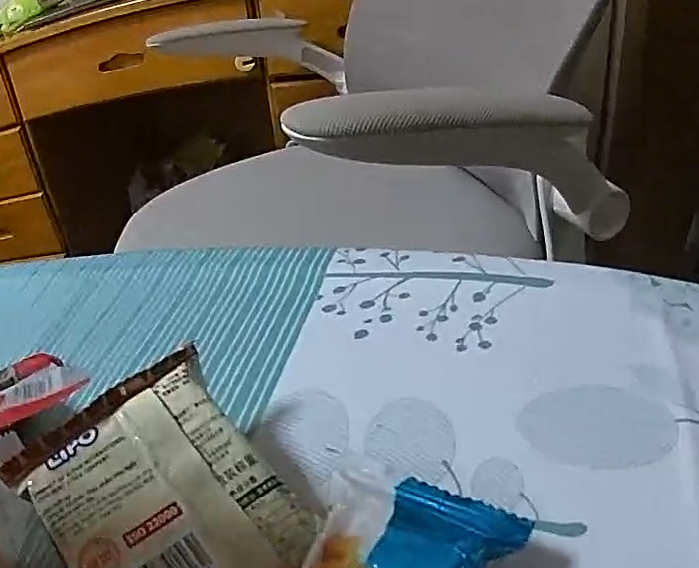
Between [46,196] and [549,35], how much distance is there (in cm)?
100.4

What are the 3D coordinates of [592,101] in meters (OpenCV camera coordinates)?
(0.305, -0.254, 0.728)

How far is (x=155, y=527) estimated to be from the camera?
0.13 metres

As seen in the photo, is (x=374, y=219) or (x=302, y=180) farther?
(x=302, y=180)

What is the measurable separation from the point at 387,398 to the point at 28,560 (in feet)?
0.40

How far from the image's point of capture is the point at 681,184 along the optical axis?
25.59 inches

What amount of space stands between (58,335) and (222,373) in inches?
3.50

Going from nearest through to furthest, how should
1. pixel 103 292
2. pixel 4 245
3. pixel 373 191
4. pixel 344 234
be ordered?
pixel 103 292 → pixel 344 234 → pixel 373 191 → pixel 4 245

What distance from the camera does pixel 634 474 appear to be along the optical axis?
0.16 m

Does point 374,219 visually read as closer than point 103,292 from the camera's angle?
No

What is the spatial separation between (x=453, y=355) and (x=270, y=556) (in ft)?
0.33

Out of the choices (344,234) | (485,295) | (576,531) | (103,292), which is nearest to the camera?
(576,531)

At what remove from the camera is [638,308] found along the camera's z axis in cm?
22.2

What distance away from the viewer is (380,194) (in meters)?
0.73

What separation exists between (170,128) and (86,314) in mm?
1384

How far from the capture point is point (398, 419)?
183 millimetres

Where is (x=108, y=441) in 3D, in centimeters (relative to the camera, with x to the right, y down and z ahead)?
(-6.4, 3.9, 14.8)

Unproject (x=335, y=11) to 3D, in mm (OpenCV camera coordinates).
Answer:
(-21, -426, 872)

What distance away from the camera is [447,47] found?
637 millimetres

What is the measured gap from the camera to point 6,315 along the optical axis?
0.27 m

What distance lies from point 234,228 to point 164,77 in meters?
0.44

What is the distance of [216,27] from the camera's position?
80.2cm

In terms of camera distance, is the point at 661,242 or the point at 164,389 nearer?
the point at 164,389
